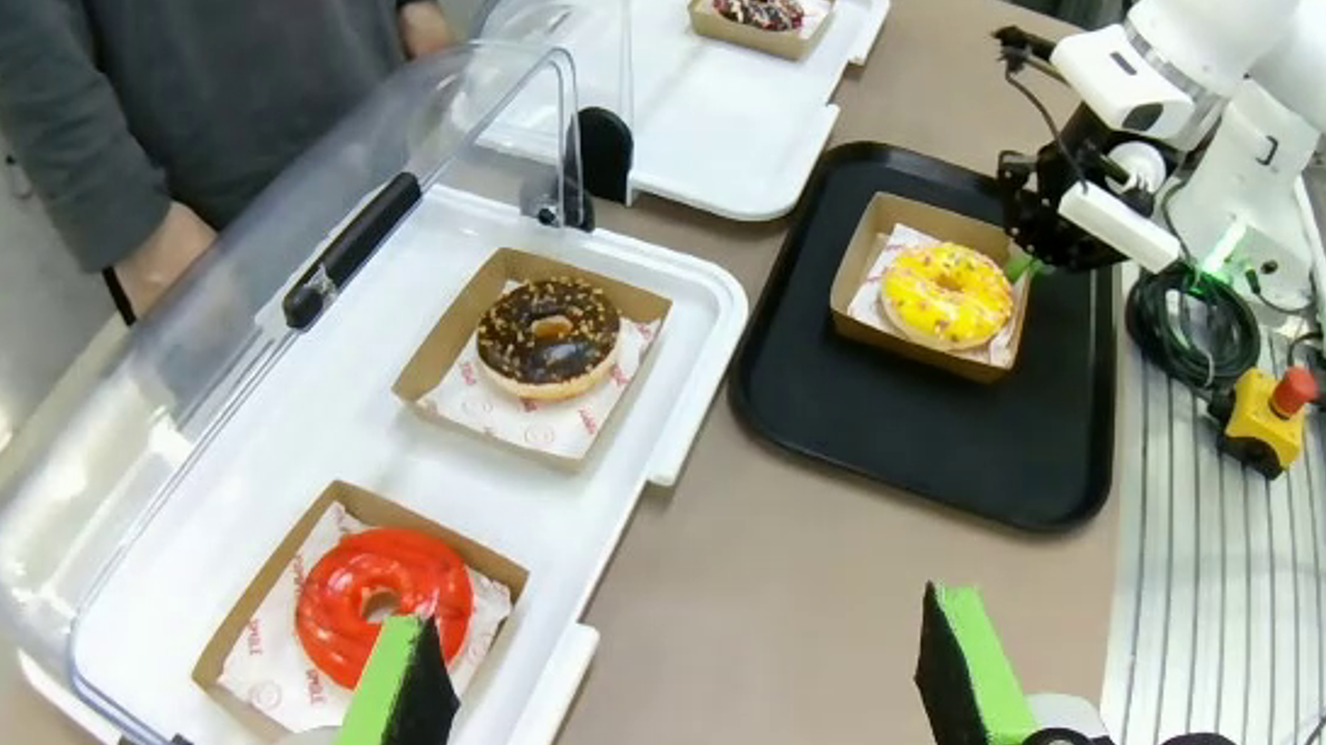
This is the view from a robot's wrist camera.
[request] If the camera photo were rotated 180 degrees, which side of the yellow donut @ (x=943, y=289) would the red donut @ (x=387, y=561) appear on: right or left?
[reply] right
[request] Suppose a fan blew on the white tray @ (x=324, y=418) from the side that faces the centre of the picture. Which way would it get pushed, left or right?
[reply] left
[request] To centre the yellow donut @ (x=943, y=289) by extending the frame, which side should I extend, left or right?
[reply] right
[request] Starting at the middle of the photo, does the path to the red donut @ (x=387, y=561) head towards or away from the left border?
[reply] towards
